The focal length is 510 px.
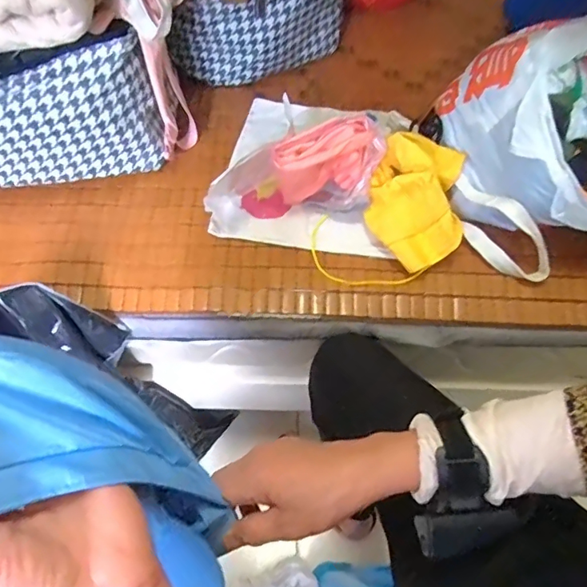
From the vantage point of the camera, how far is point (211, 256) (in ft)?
2.381

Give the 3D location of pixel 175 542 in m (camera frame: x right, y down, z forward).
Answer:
(-0.081, 0.171, 0.351)

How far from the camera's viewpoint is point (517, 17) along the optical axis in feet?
4.361

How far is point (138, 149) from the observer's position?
75.1 centimetres

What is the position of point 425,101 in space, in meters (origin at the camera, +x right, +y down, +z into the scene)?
(0.232, -0.335, 0.897)

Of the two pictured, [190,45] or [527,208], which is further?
[190,45]

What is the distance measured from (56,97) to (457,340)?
61.6 centimetres

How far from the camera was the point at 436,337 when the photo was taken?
70.4 centimetres

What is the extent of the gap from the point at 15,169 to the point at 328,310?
48.7 centimetres

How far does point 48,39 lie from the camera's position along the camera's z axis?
0.615 m

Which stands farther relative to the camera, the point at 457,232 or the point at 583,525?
the point at 457,232

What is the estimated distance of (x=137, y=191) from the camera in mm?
791

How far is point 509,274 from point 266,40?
547 millimetres

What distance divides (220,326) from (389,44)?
738 millimetres

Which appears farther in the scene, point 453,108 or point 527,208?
point 453,108

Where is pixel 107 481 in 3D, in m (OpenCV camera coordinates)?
(-0.104, 0.105, 0.286)

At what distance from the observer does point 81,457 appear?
0.925ft

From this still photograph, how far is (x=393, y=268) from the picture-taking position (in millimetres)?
711

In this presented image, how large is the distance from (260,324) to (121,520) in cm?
44.2

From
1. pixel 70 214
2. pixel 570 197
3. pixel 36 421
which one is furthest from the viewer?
pixel 70 214

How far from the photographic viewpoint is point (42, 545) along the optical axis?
249mm

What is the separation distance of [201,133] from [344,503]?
0.661 metres

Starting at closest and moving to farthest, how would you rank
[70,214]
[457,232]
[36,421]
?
[36,421] → [457,232] → [70,214]
